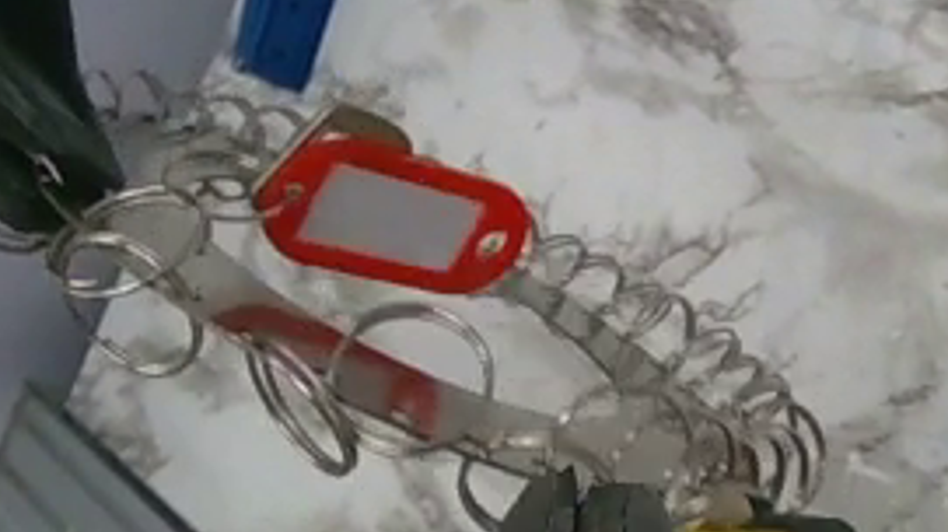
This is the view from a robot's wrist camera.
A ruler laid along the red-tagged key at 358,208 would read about 4 cm.
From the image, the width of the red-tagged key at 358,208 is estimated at 2 cm.
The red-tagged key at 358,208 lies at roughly 21 cm from the camera.
